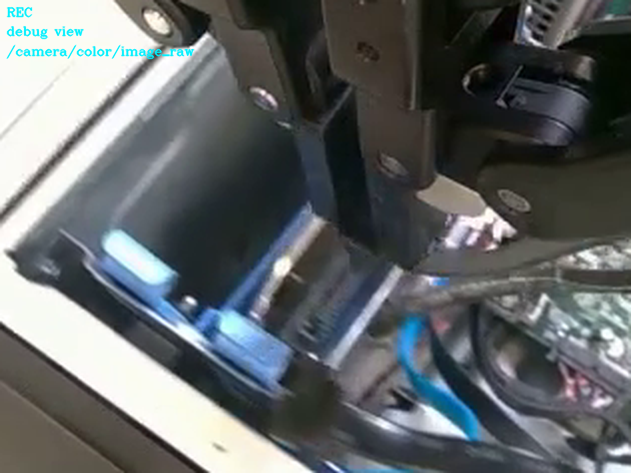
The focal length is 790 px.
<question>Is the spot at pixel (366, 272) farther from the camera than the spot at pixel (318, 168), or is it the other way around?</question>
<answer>the spot at pixel (366, 272)</answer>
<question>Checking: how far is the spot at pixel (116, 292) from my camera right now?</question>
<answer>17.9 cm</answer>
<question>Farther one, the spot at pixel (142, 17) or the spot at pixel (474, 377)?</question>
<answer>the spot at pixel (474, 377)</answer>
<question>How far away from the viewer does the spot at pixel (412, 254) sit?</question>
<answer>15.5 cm</answer>
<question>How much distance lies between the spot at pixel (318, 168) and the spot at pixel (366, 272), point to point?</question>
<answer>5.5 cm</answer>
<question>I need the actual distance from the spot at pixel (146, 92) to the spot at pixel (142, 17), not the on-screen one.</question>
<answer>6.6 cm</answer>
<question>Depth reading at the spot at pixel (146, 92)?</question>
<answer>18.2 cm</answer>
